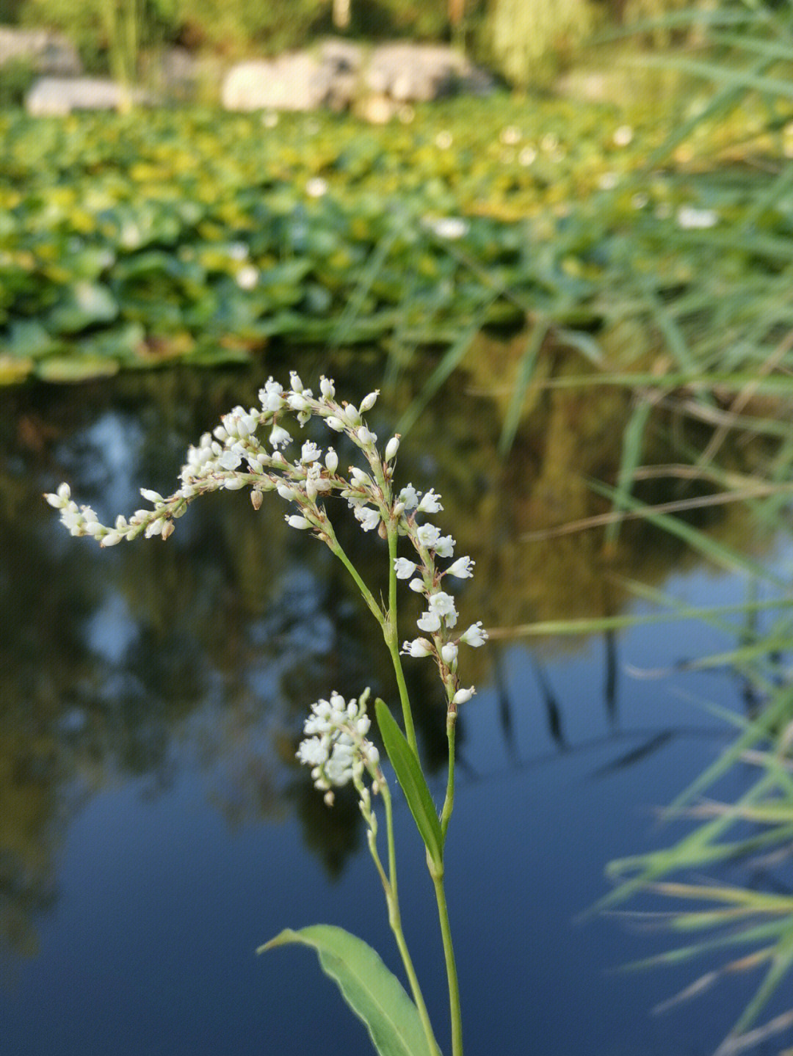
the drooping flower raceme at (x=305, y=495) range from camera = 287 mm
camera range to the lance-shaped green leaf at (x=411, y=781) = 288 mm
closer one (the green stem at (x=395, y=638), the spot at pixel (x=169, y=831)) = The green stem at (x=395, y=638)
the spot at pixel (x=45, y=871) z-depth = 410 mm
the spot at pixel (x=258, y=832) observed depth = 424 mm
camera-to-spot at pixel (x=171, y=816) distance = 429 mm
direct distance the green stem at (x=395, y=638)–the drooping flower raceme at (x=305, y=495) = 31 mm
